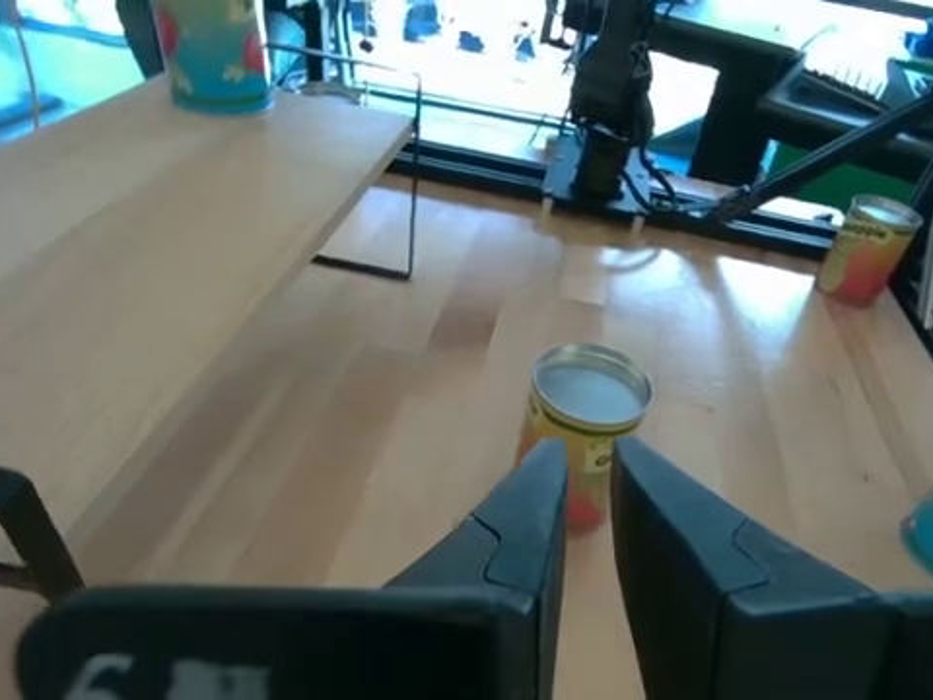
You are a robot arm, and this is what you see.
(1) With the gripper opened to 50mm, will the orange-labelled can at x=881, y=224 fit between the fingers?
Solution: No.
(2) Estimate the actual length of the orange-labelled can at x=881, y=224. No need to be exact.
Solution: 110mm.
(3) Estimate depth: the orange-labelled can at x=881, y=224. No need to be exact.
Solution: 612mm.
